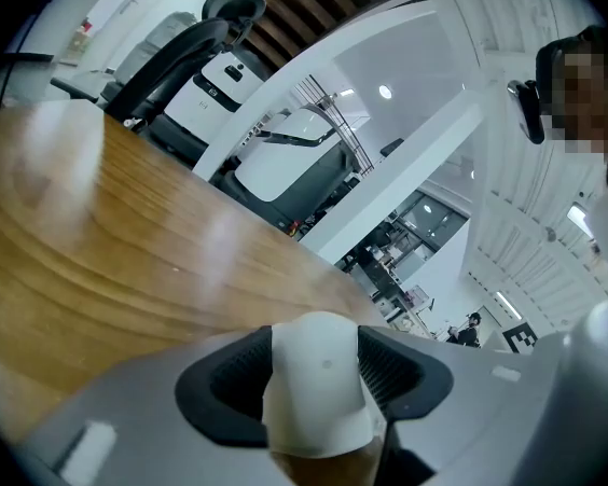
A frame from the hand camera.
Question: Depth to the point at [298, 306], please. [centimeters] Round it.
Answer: 22 cm

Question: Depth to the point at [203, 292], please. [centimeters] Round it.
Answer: 13 cm

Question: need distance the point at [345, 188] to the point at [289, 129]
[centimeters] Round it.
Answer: 140 cm

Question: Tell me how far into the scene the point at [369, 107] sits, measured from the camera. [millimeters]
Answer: 5246 mm

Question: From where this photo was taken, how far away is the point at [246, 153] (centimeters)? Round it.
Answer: 173 cm

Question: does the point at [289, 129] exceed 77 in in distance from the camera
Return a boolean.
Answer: false

